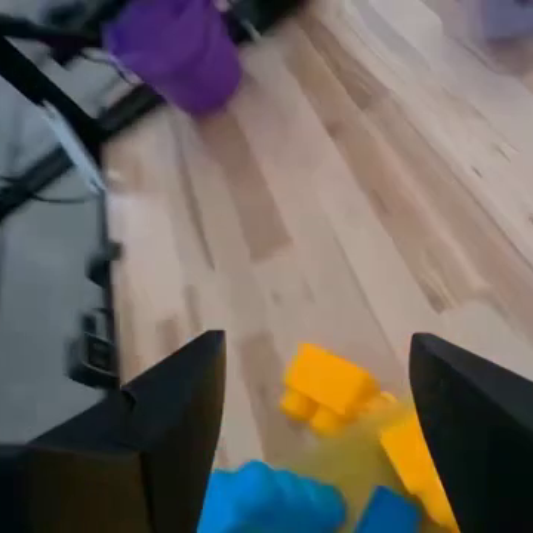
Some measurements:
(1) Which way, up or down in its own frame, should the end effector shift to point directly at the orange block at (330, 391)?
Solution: It's down in the gripper's frame.
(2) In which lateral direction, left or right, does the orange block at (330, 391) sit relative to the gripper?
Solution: Right for the orange block at (330, 391).
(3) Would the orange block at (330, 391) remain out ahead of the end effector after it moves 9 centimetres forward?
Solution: Yes
